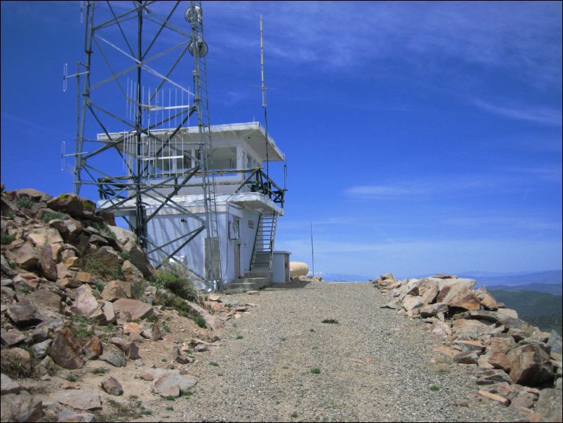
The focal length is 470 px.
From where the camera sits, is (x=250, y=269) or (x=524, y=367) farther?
(x=250, y=269)

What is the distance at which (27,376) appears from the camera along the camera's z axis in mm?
6750

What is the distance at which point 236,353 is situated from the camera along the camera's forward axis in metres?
10.4

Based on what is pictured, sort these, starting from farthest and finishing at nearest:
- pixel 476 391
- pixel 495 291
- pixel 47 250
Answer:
pixel 495 291 → pixel 47 250 → pixel 476 391

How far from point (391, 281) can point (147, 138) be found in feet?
46.6

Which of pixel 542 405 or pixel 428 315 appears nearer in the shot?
pixel 542 405

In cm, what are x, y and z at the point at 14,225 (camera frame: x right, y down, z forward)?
(-613, 31, 1076)

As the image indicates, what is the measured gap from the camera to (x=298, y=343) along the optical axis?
437 inches

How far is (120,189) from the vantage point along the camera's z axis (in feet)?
71.1

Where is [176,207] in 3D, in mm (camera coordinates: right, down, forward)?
(-4670, -172, 20859)

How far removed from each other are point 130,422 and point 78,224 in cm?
721

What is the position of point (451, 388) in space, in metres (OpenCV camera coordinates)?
(2.85, 2.97, 7.85)

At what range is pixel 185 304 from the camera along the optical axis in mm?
12992

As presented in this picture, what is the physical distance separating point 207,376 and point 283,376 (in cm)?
141

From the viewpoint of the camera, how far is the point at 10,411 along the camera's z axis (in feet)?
18.6

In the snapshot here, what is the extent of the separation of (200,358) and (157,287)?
3.71 metres

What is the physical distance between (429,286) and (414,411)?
1065 centimetres

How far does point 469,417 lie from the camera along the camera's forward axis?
258 inches

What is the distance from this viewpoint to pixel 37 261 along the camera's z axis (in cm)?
980

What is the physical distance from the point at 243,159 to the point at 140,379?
712 inches

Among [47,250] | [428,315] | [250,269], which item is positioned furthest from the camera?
[250,269]

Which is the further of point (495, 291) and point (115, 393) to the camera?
point (495, 291)

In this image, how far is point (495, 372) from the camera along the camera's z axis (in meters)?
8.40
